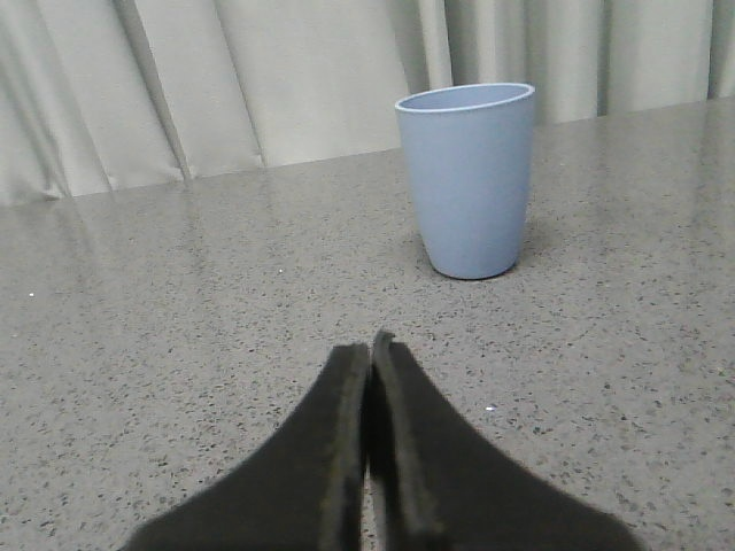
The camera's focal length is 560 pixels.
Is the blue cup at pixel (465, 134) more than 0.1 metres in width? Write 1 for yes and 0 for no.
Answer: 0
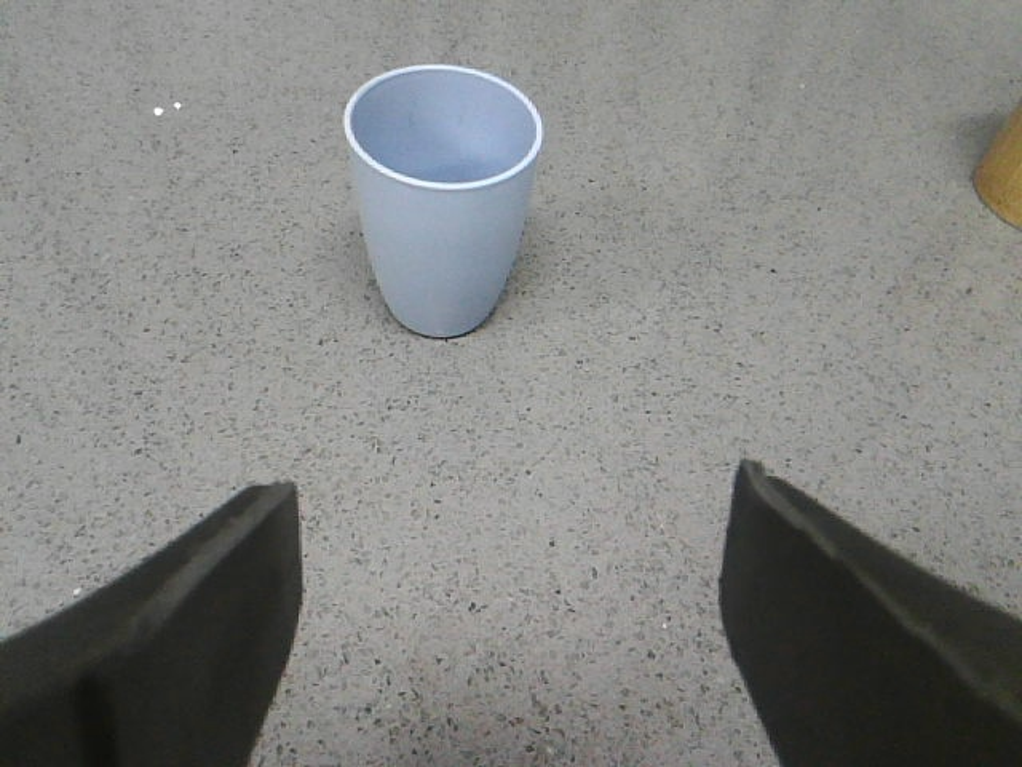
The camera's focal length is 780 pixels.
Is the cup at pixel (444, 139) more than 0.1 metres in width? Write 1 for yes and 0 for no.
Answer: 0
